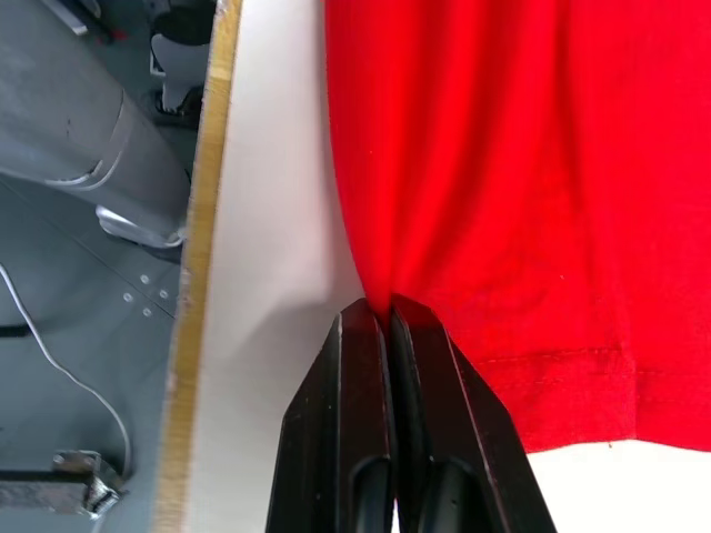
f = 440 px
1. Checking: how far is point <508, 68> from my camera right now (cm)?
11.2 cm.
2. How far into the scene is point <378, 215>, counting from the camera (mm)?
101 mm.
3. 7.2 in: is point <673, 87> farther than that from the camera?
No.
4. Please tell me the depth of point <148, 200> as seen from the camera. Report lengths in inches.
15.4 in.
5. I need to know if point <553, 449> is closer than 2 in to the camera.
No.
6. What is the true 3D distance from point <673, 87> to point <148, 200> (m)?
0.387 m.
